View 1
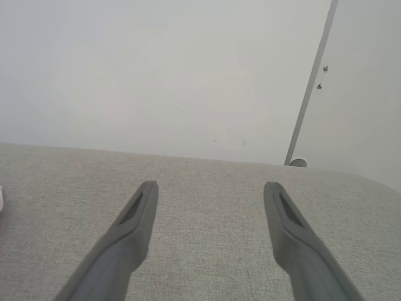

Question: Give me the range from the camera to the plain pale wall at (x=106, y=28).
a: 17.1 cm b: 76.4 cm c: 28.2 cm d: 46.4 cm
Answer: d

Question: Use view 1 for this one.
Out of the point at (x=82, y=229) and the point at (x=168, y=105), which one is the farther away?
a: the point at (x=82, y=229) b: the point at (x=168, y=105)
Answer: b

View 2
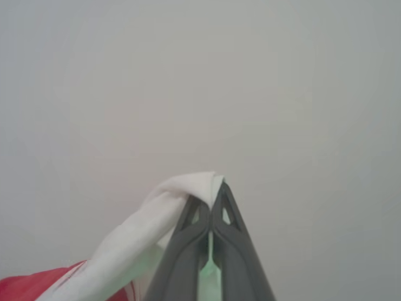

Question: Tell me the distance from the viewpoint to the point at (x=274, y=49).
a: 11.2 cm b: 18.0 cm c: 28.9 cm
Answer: c

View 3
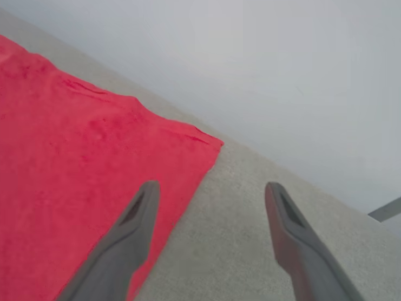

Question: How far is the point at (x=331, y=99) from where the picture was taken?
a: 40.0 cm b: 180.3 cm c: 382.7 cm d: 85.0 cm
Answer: a

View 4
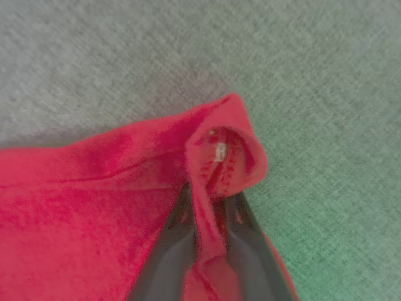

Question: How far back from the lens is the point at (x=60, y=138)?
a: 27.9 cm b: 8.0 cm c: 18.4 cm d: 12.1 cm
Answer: b

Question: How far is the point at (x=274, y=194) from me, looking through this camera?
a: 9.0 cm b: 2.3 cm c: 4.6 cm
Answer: a

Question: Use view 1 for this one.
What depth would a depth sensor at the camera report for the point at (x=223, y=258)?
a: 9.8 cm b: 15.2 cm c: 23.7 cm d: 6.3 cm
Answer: c

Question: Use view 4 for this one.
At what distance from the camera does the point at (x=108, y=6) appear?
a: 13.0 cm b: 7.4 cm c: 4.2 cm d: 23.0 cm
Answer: b

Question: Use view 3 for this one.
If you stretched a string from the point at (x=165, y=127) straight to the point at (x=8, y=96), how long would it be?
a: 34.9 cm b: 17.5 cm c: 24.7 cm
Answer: b

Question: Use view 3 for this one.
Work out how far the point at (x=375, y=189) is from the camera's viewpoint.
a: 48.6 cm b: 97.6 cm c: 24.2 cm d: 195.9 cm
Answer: a

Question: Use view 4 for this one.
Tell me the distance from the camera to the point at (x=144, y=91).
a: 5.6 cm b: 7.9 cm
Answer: b

